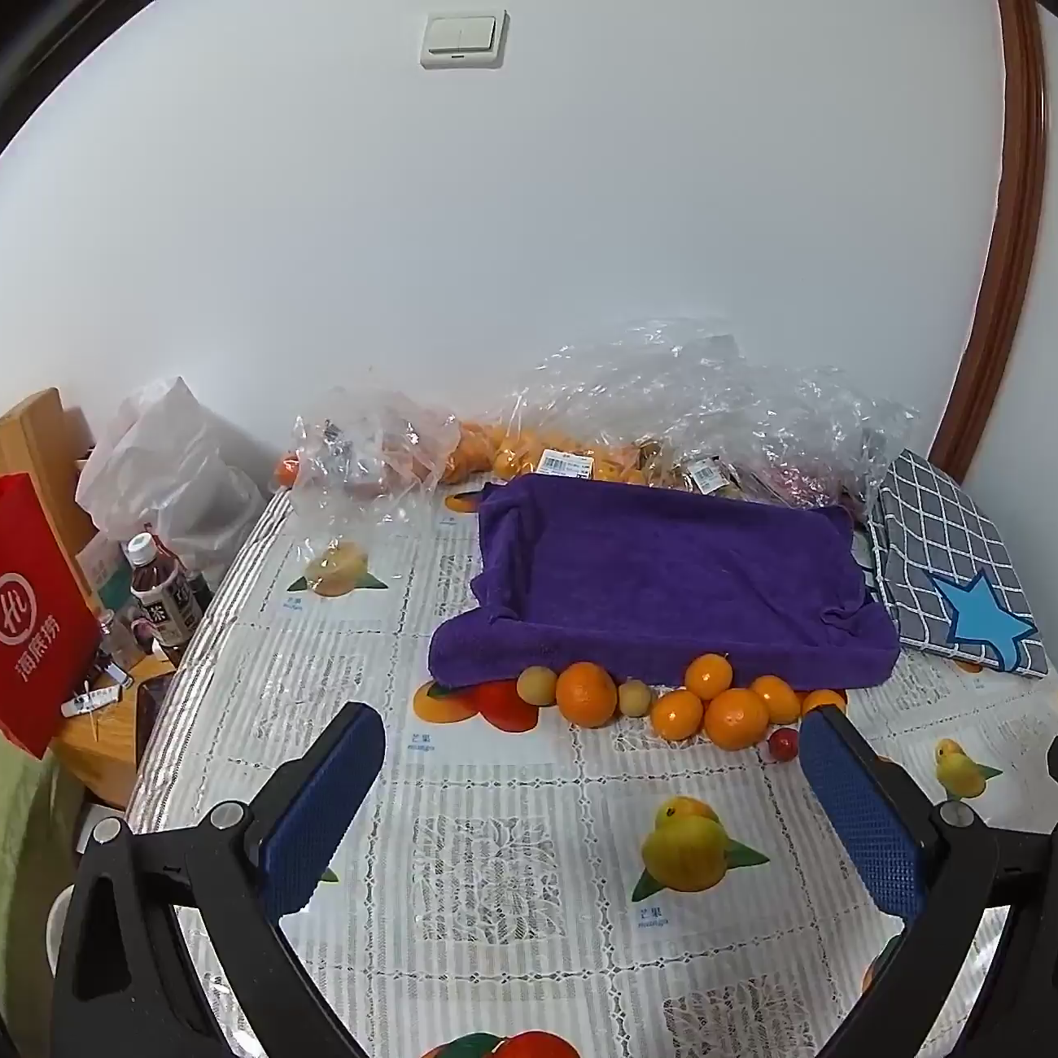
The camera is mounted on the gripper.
In pixel coordinates, is x of the small yellow-green fruit seen at (535, 684) minus x of the bottle seen at (164, 570) negative or positive?
positive

Suppose the big orange seen at (585, 688) stays put and the bottle seen at (164, 570) gets nudged away from it. Seen from the camera, does the bottle seen at (164, 570) slide right or left?
left

